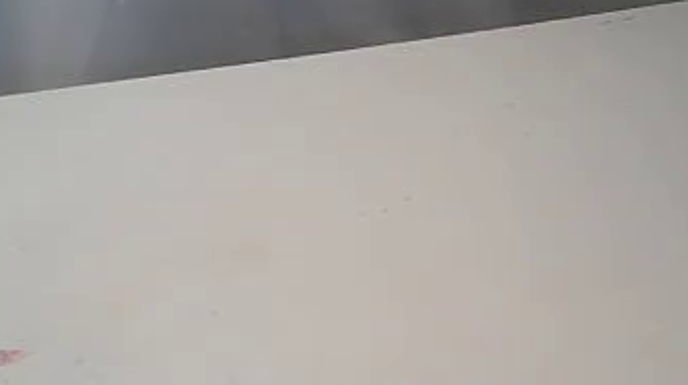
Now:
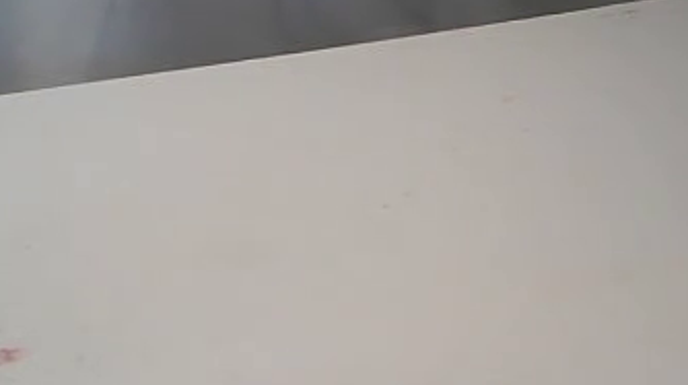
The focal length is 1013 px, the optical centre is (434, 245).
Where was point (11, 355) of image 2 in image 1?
[9, 356]
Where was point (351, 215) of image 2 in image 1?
[349, 218]
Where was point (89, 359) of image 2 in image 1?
[85, 361]
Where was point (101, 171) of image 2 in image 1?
[99, 174]
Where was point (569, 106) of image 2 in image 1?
[568, 111]
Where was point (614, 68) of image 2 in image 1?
[614, 74]
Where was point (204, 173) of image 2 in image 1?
[203, 176]
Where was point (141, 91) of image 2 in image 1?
[139, 94]
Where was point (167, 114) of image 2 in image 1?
[166, 116]
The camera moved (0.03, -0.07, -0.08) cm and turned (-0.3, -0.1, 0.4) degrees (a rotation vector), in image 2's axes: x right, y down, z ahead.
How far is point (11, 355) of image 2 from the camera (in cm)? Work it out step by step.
Match in image 1: (9, 356)
Lens distortion: small
Without the rotation = (9, 356) rotated by (0.3, 0.1, -0.4) degrees = (12, 354)
Parallax in x = 12 - 11 = 1 px, too small to triangulate
Depth by eye ≈ 45.2 cm
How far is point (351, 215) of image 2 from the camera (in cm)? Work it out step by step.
Match in image 1: (349, 218)
Lens distortion: small
Without the rotation = (349, 218) rotated by (0.3, 0.1, -0.4) degrees = (351, 213)
Parallax in y = 213 - 215 = -2 px, too small to triangulate
Depth by eye ≈ 51.1 cm
